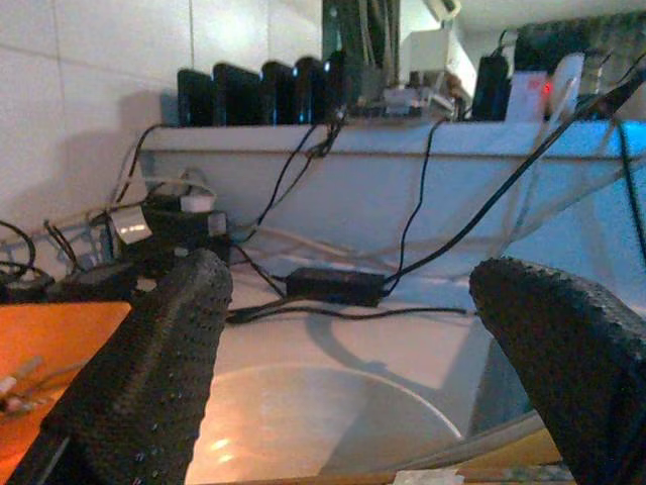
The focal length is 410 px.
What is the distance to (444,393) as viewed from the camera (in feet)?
1.139

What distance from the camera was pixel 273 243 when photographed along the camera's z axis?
63.7 centimetres

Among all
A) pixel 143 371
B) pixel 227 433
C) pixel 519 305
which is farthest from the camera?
pixel 227 433

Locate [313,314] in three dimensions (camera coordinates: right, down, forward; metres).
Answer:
(-0.014, 0.091, 0.507)

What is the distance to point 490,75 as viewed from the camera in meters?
0.509

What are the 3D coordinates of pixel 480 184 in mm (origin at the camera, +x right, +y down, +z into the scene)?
(183, -67, 478)

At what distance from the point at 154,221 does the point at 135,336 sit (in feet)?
1.851

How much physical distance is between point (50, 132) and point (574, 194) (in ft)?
2.298

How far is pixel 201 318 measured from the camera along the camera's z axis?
0.081 m

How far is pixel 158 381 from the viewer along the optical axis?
6.4 cm

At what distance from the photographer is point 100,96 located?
0.659 m

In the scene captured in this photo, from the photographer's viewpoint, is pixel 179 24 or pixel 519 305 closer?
pixel 519 305

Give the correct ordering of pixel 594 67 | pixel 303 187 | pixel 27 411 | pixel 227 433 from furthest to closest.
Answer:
pixel 303 187 > pixel 594 67 > pixel 27 411 > pixel 227 433

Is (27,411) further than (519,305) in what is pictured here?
Yes

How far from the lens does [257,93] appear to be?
678 millimetres

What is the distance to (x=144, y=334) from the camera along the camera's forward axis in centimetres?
6.8

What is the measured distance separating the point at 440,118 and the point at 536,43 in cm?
14.1

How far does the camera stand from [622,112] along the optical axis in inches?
15.82

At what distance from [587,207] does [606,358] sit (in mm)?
447

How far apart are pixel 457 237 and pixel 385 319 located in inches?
5.30

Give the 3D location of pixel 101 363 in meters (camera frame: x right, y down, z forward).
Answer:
(-0.035, 0.019, 0.064)

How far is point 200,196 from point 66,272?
240 millimetres

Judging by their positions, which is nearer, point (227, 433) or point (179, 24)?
point (227, 433)
